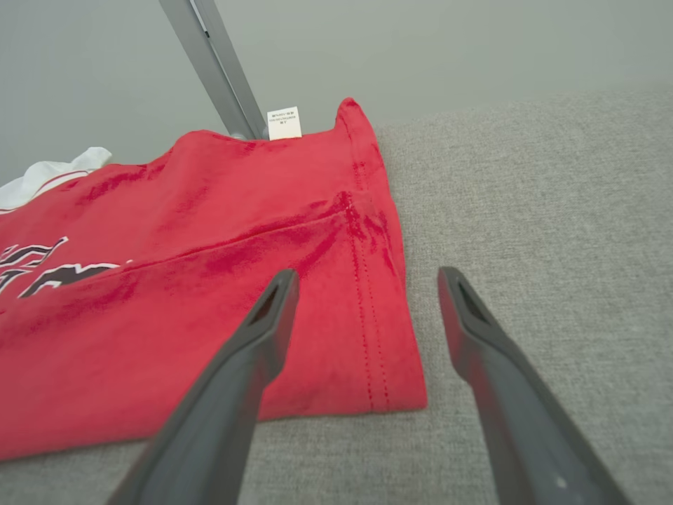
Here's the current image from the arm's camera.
Locate any red hem with one point.
(369, 330)
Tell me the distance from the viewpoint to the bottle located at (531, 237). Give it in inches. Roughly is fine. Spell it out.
Not in frame
